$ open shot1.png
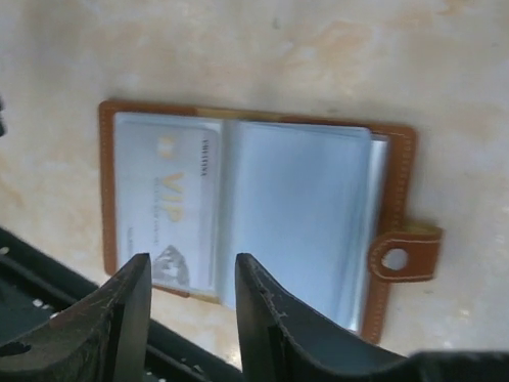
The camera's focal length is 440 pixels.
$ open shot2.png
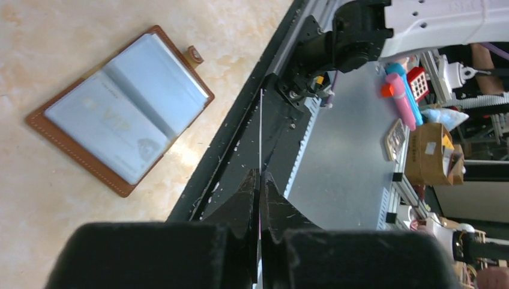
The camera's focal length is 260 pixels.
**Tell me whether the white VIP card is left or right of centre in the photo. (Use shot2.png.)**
left

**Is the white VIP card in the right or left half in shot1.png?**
left

